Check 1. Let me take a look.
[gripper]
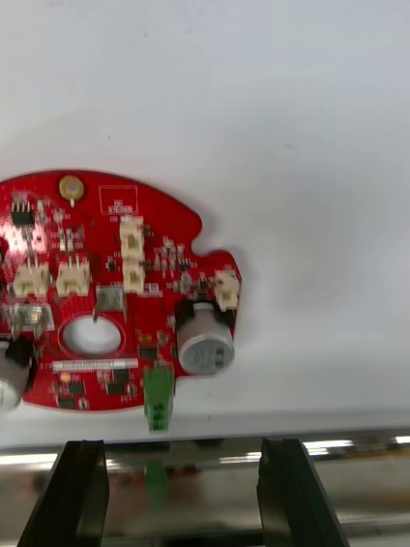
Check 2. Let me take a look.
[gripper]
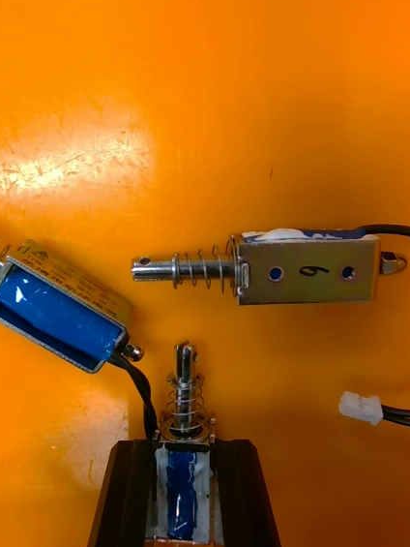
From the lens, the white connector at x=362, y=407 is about 9.1 cm away.
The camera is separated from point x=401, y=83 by 8.9 cm.
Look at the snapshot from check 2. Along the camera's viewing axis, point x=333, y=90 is 8.9 cm out.
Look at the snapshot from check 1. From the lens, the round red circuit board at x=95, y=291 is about 10.8 cm away.
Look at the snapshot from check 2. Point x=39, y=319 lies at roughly 8.3 cm from the camera.
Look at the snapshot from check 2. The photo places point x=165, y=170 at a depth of 9.1 cm.
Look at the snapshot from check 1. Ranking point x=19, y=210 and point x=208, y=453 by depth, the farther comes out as point x=208, y=453.
